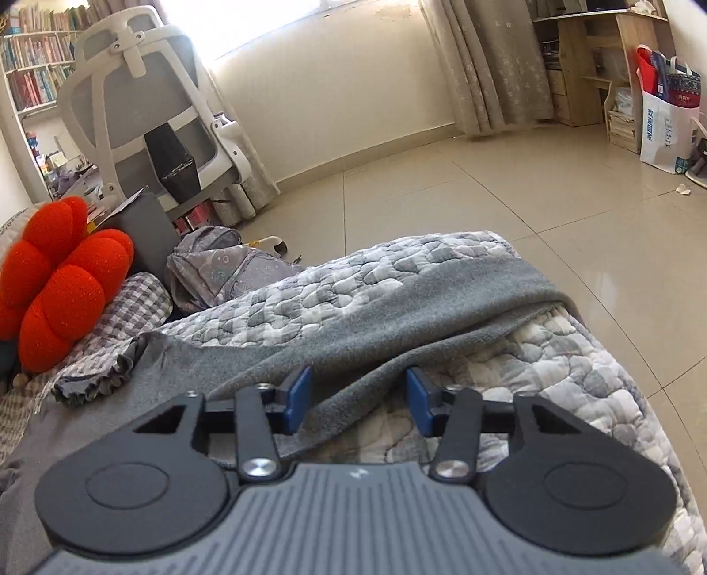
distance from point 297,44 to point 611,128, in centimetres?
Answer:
183.7 cm.
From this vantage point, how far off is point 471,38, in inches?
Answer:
51.7 in.
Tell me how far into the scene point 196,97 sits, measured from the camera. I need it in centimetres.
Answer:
82.3 cm.
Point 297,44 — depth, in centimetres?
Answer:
154.8 cm.
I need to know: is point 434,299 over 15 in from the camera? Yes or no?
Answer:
No.
